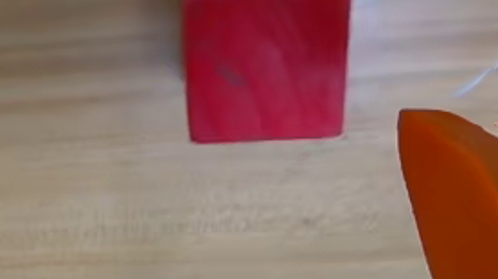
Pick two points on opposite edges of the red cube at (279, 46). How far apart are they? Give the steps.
Physical span ≈ 3.9 cm
Opposite edges: (184, 51), (347, 43)
Apparent span = sqrt((347 - 184)^2 + (51 - 43)^2) = 163 px
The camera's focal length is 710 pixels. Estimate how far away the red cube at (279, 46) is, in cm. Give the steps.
Depth = focal length * physical span / apparent span = 710 * 3.9 / 163 = 17.0 cm
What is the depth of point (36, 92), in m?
0.224
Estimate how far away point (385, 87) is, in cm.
22.2
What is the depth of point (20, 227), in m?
0.245
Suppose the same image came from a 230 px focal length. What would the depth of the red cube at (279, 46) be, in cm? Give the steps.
Depth = focal length * physical span / apparent span = 230 * 3.9 / 163 = 5.5 cm
